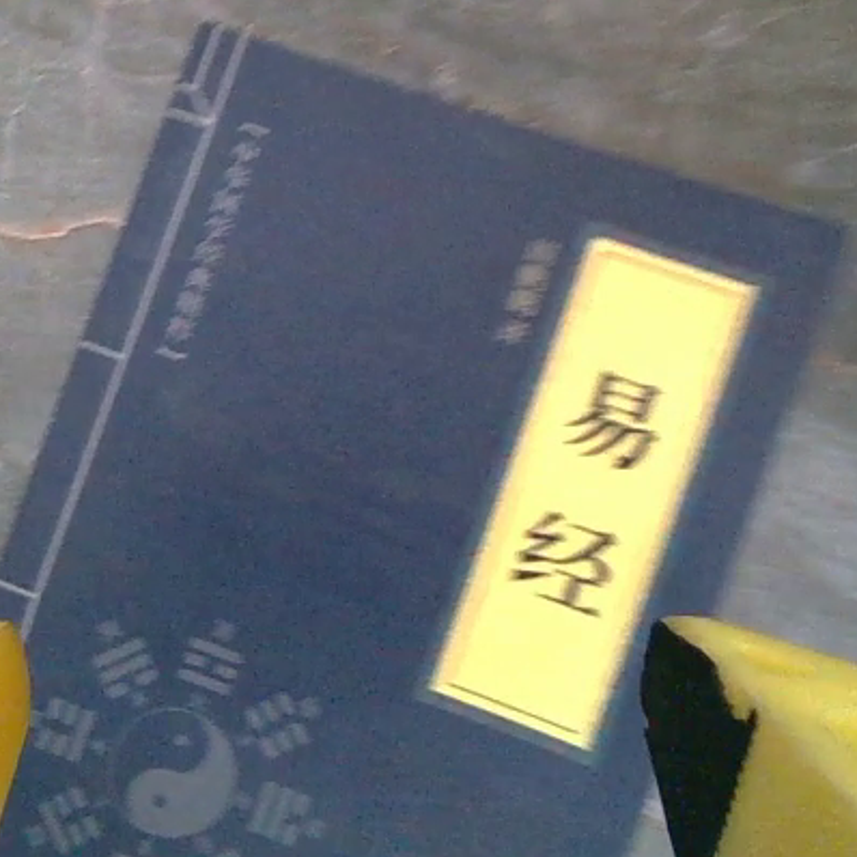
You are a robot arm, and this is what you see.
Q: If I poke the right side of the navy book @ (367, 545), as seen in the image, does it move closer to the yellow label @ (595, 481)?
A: No
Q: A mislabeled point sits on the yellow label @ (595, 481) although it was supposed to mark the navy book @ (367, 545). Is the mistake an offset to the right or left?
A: Right
